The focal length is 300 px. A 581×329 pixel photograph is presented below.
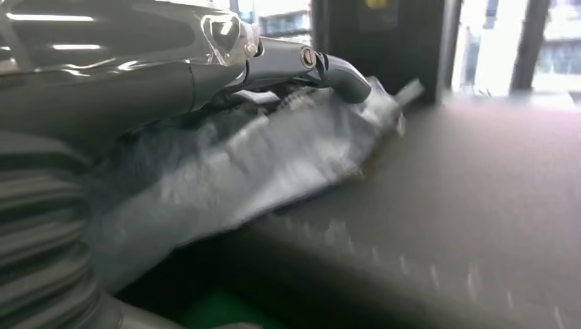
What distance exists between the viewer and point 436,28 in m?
0.34

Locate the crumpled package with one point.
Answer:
(261, 171)

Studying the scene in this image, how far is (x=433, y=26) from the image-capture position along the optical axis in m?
0.34
